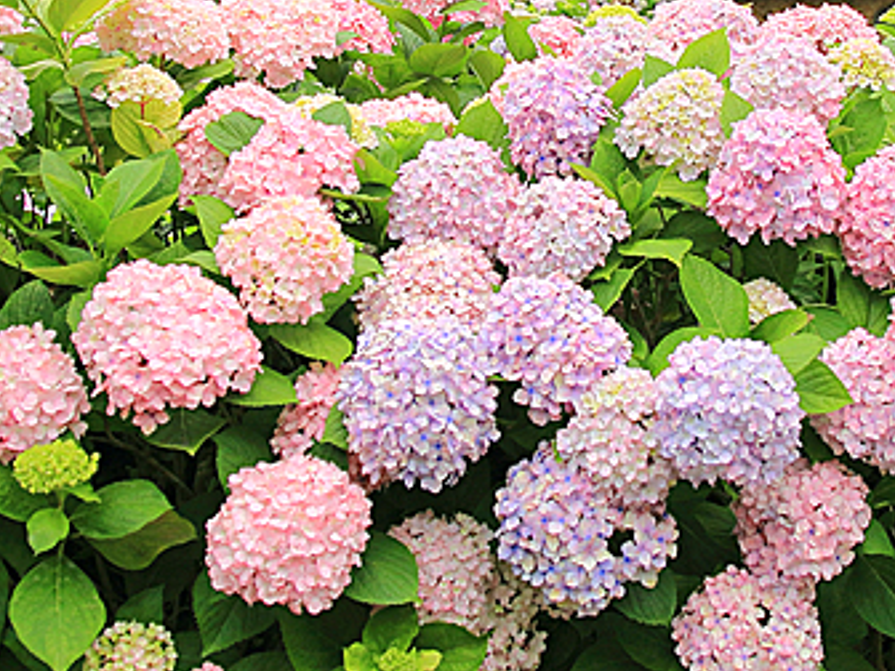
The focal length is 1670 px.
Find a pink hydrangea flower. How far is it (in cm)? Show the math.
Position in the image: (163, 342)
Edges: (81, 326), (259, 358)
Size in pixels = √((259 - 81)² + (358 - 326)²) = 181 px
True size ≈ 16.5 cm
Depth = focal length · true size / size in pixels = 1670 · 16.5 / 181 = 152.2 cm
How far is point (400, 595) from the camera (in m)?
1.528
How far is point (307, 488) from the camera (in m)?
1.506
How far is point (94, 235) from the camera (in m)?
1.656
